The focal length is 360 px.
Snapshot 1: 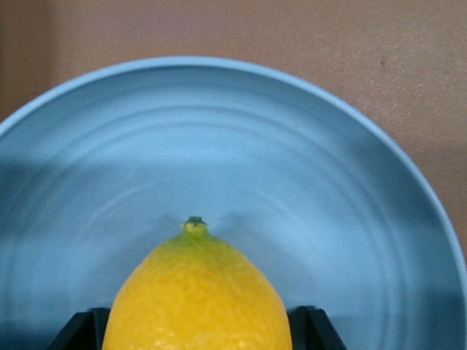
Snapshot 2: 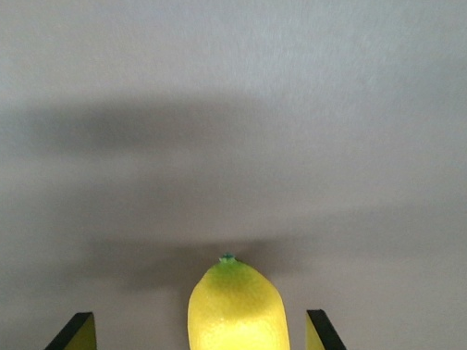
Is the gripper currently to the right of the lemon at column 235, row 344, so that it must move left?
no
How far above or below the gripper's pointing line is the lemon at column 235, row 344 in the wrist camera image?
27 mm down
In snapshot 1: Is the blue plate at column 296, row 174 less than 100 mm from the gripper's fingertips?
yes
